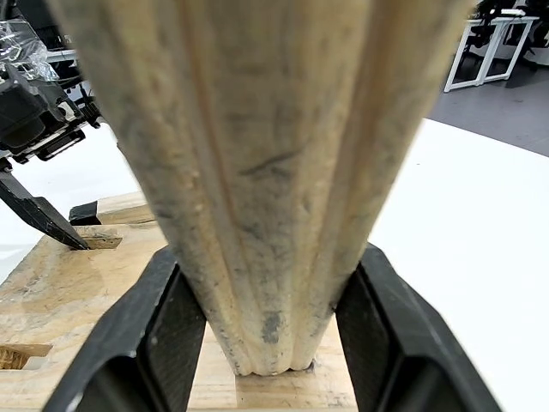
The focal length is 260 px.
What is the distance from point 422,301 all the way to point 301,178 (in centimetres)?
3.9

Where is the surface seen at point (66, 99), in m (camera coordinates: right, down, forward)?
(-0.142, -0.085, 0.179)

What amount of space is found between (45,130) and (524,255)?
336mm

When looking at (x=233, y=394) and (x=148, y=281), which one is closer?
(x=148, y=281)

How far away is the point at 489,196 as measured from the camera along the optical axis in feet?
0.760

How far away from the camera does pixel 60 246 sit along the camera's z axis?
0.691 feet

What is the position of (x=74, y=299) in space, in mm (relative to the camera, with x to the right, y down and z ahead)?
(-127, 50, 168)

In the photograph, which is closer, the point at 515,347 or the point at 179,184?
the point at 179,184

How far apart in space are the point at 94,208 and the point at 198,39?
0.263m

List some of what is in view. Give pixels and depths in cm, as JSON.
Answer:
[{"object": "leg", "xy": [256, 172], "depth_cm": 4.7}]

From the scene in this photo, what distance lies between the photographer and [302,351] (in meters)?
0.090

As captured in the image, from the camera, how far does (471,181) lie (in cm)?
25.1

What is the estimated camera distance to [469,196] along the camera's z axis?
0.766ft

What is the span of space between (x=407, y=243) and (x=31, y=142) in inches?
10.49

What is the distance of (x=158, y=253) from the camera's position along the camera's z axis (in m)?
0.071

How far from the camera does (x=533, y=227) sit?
199 millimetres

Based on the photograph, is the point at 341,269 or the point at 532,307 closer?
the point at 341,269

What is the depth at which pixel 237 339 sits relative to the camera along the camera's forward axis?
0.268 ft
